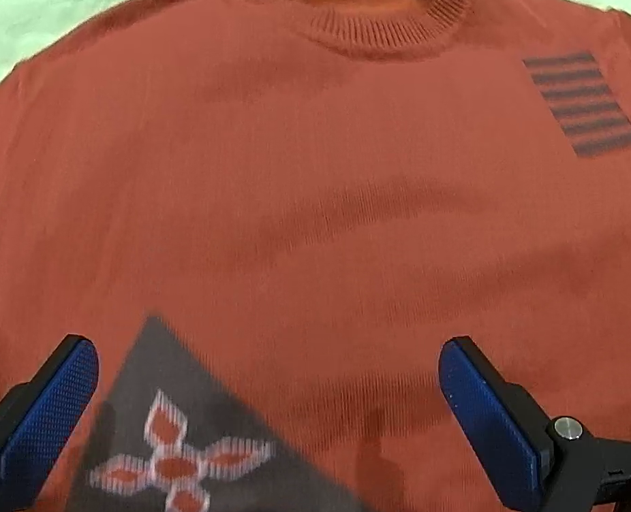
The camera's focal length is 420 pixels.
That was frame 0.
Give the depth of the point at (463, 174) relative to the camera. ~7.8 inches
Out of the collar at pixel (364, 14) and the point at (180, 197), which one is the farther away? the collar at pixel (364, 14)
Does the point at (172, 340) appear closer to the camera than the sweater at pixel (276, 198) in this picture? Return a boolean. true
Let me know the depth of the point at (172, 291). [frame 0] ~6.6 inches
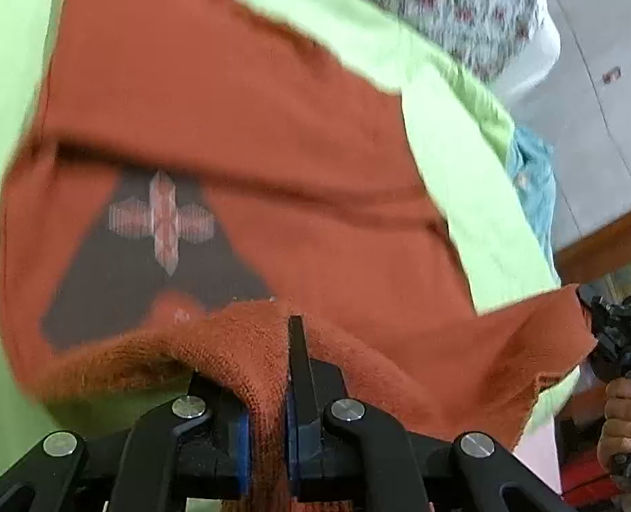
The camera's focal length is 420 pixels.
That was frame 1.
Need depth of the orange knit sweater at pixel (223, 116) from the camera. ~12.5 inches
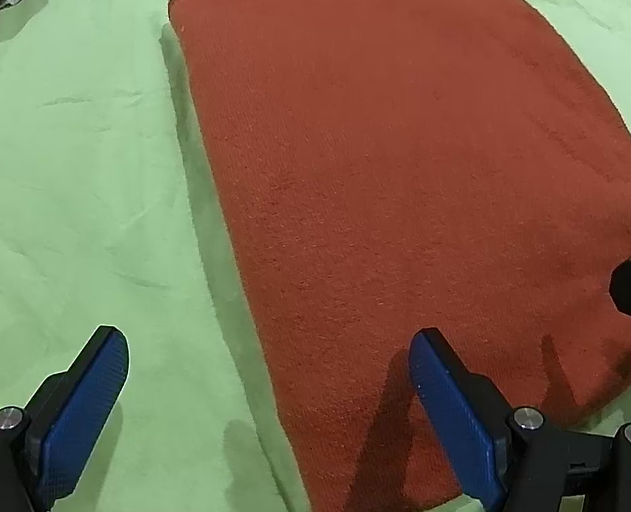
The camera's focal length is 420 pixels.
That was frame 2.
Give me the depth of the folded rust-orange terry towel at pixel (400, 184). ~6.6 inches
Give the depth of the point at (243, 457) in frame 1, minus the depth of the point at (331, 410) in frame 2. -2.6 inches
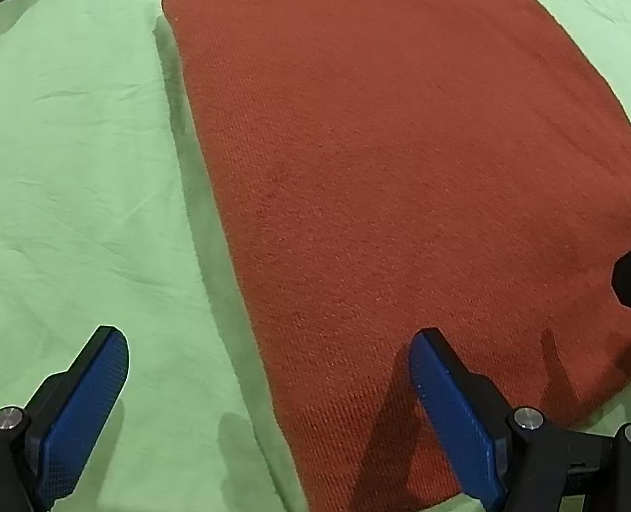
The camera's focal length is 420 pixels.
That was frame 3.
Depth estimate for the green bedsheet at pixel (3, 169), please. ~7.8 inches
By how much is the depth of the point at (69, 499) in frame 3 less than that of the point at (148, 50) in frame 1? 5.7 inches
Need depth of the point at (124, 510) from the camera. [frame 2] ~5.5 inches
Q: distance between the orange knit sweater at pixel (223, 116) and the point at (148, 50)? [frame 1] ~3.2 inches
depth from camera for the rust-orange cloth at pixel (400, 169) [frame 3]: ~6.5 inches
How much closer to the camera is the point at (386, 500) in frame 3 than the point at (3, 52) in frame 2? 4.9 inches
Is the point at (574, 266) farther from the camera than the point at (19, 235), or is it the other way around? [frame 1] the point at (574, 266)
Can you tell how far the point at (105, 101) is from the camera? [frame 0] ~7.8 inches
